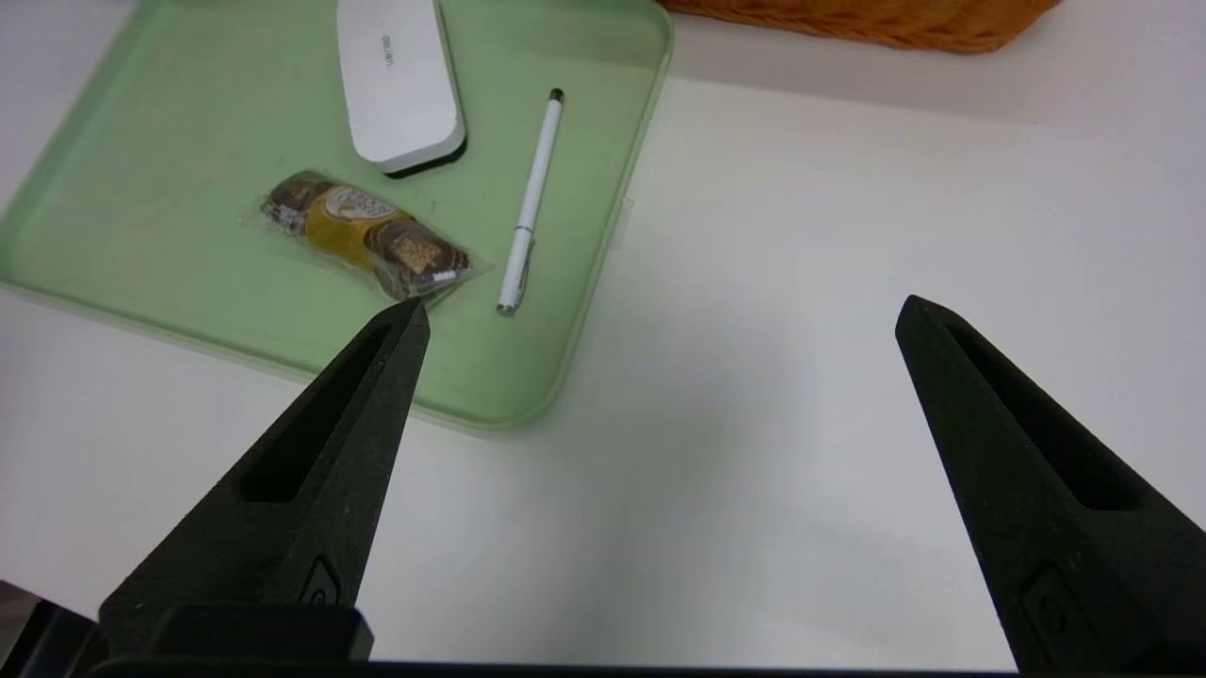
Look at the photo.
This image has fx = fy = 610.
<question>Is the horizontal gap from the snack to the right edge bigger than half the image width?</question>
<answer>yes</answer>
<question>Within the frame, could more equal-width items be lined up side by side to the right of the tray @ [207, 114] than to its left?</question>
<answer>yes</answer>
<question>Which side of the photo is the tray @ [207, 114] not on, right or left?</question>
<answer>right</answer>
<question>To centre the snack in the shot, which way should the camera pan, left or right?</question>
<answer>left</answer>
